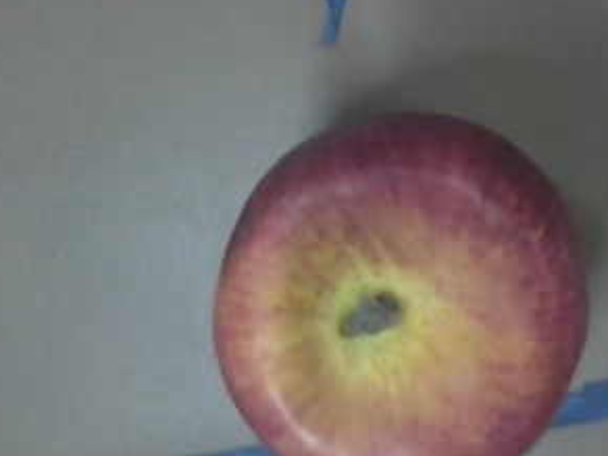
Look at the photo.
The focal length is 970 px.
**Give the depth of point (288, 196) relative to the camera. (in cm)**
17.1 centimetres.

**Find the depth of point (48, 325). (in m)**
0.246 metres.

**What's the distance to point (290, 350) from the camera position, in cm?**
17.0 centimetres.

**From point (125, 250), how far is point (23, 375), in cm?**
4.3 centimetres.

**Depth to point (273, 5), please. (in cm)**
21.3 centimetres.

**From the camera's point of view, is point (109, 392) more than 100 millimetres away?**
Yes.

